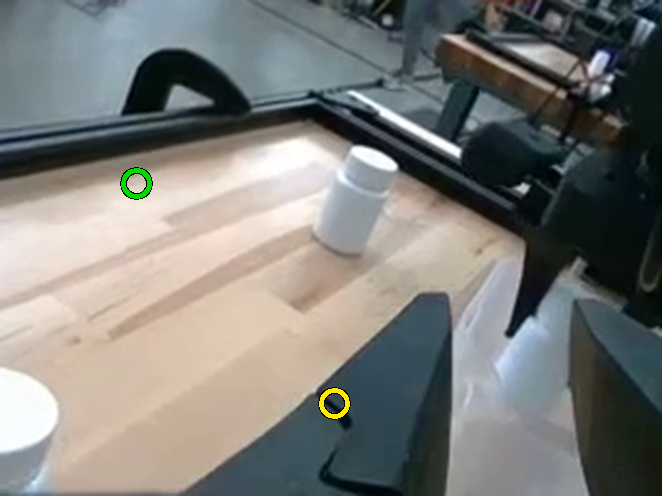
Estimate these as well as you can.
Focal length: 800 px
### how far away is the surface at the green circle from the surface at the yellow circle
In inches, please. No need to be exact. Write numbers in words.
twenty-one inches

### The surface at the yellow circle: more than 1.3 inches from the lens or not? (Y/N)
Y

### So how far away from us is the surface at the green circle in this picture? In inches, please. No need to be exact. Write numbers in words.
twenty-three inches

